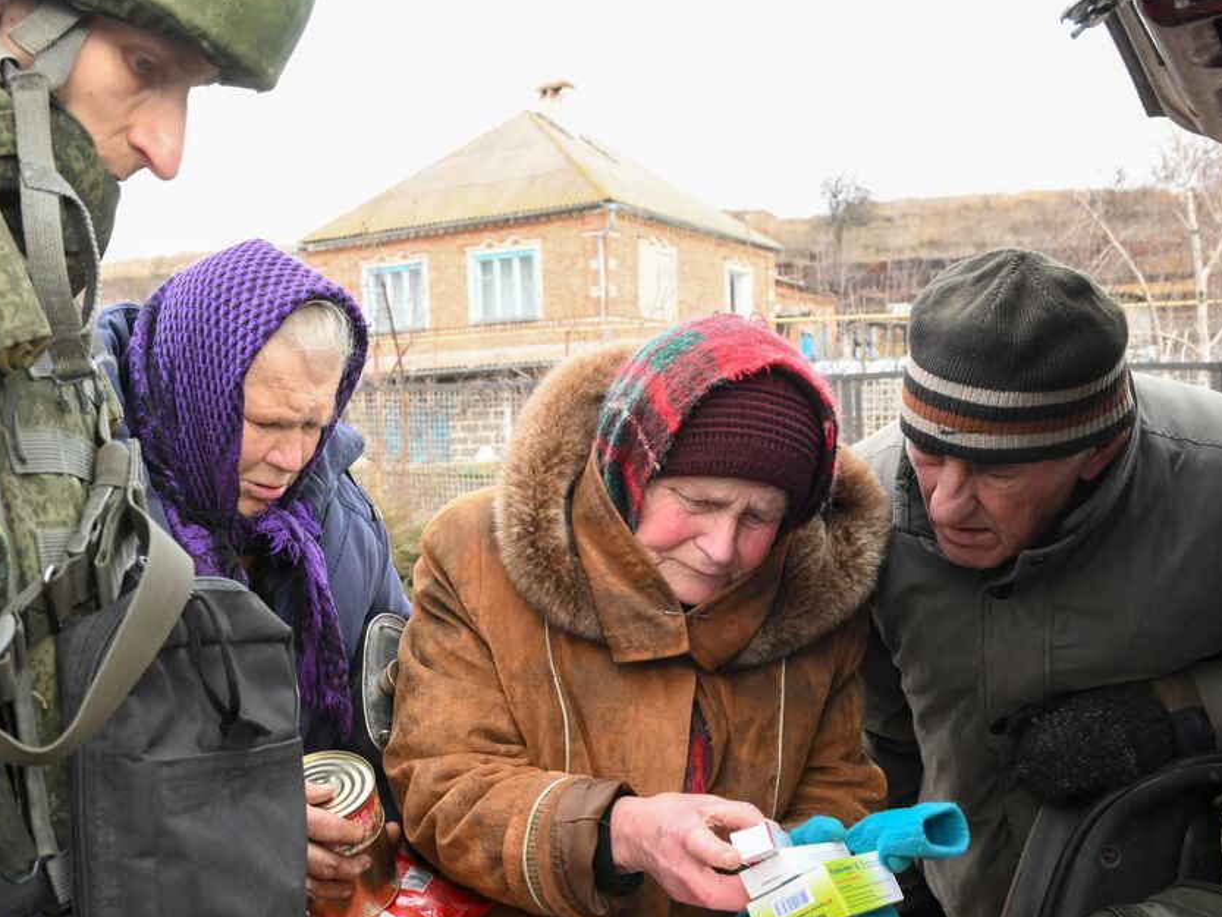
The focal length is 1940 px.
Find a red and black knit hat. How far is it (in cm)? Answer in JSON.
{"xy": [718, 415], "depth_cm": 172.4}
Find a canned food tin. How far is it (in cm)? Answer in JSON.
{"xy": [367, 839], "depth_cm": 164.0}
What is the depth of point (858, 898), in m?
1.475
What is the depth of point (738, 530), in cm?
174.5
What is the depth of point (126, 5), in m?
1.182
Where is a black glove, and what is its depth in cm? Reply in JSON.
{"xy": [1111, 737], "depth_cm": 186.4}
